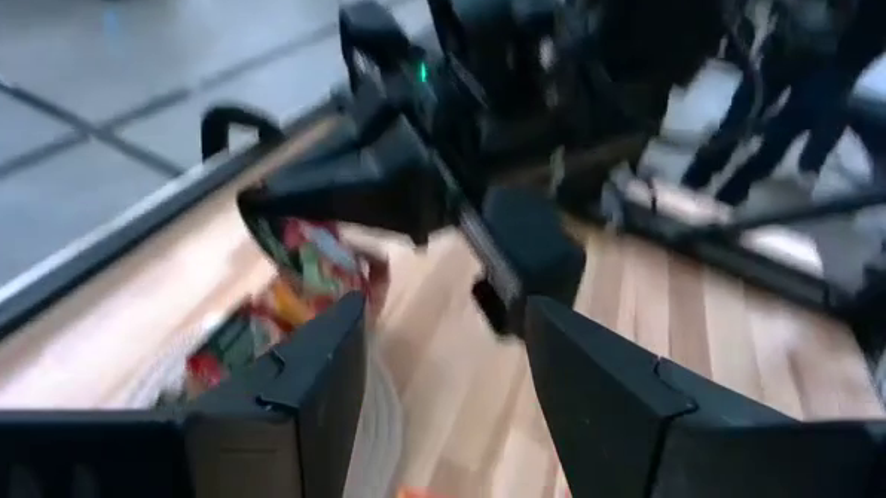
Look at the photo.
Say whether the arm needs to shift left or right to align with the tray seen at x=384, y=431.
Left for the tray seen at x=384, y=431.
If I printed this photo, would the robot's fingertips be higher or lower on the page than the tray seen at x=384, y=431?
In the photo, the robot's fingertips appear higher than the tray seen at x=384, y=431.
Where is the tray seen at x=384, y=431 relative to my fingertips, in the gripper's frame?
Go 1.3 in left, 7.9 in down and 7.3 in forward.
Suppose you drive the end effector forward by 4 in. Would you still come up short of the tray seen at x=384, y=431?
Yes
